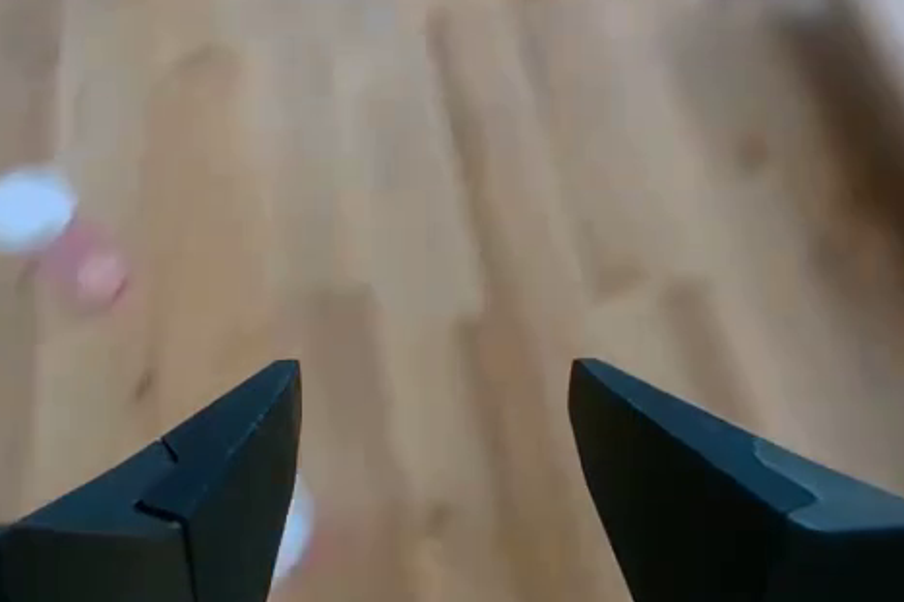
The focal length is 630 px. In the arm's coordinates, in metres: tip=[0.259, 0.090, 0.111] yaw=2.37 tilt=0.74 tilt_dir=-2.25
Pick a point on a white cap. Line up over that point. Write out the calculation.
White cap: pixel (30, 213)
Where the gripper would land: (452, 475)
Error right in the picture ≈ -0.177 m
Error up in the picture ≈ 0.109 m
Picture right, in the arm's axes = (cos(yaw), sin(yaw)) = (cos(2.37), sin(2.37)) = (-0.717, 0.697)
Picture up, in the arm's axes = (-sin(yaw), cos(yaw)) = (-0.697, -0.717)
Move = error right * picture right + error up * picture up = -0.177 * (-0.717, 0.697) + 0.109 * (-0.697, -0.717) = (0.051, -0.202) m
New position = tip + move = (0.259, 0.090) + (0.051, -0.202) = (0.310, -0.112) m
Distance to move = sqrt(0.051^2 + (-0.202)^2) = 0.208 m
Lined up to begin with (within 0.02 m)? 0.208 >= 0.02, so no
